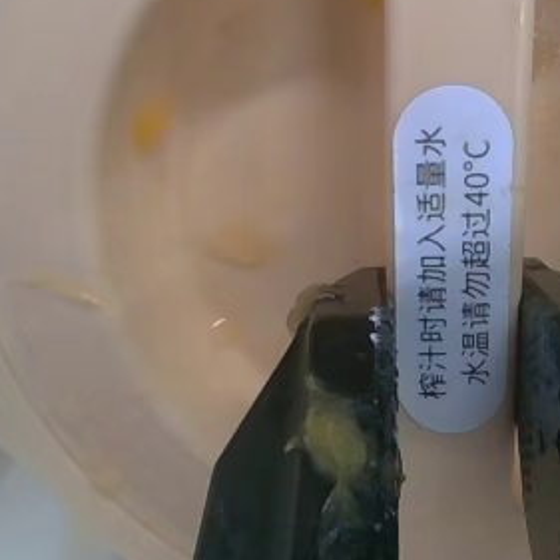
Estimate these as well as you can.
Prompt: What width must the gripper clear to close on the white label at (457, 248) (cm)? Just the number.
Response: 1.3

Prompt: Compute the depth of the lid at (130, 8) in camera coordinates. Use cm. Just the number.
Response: 9.2

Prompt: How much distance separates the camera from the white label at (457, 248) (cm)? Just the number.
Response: 8.7

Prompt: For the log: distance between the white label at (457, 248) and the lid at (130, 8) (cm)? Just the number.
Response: 4.7

